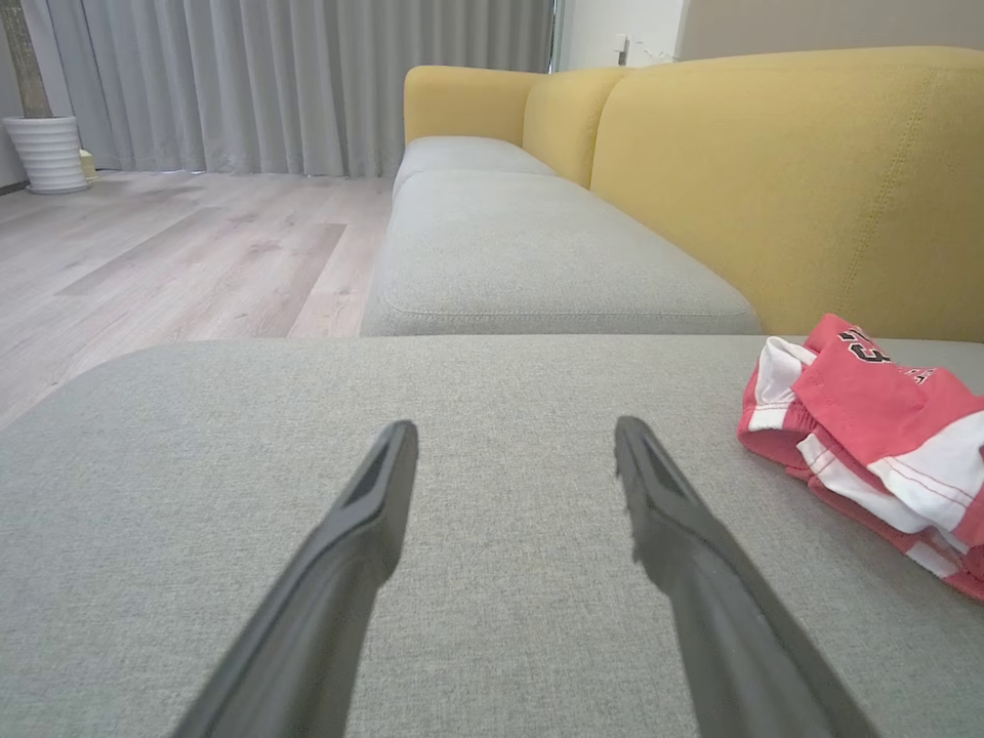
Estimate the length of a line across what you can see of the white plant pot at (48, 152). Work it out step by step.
Physical span ≈ 27.9 cm
Endpoints: (21, 158), (79, 146)
Apparent span = √((79 - 21)² + (158 - 146)²) = 59 px
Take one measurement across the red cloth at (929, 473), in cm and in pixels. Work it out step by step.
Physical span ≈ 8.8 cm
Endpoints: (886, 539), (982, 396)
Apparent span = √((982 - 886)² + (539 - 396)²) = 172 px
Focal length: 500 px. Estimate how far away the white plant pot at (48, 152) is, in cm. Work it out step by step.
Distance = focal length × physical span / apparent span = 500 × 27.9 / 59 = 236.4 cm
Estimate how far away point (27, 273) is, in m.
1.556
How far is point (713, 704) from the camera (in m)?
0.062
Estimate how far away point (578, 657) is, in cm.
20.8
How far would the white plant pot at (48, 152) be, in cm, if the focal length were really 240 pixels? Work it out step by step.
Distance = focal length × physical span / apparent span = 240 × 27.9 / 59 = 113.5 cm
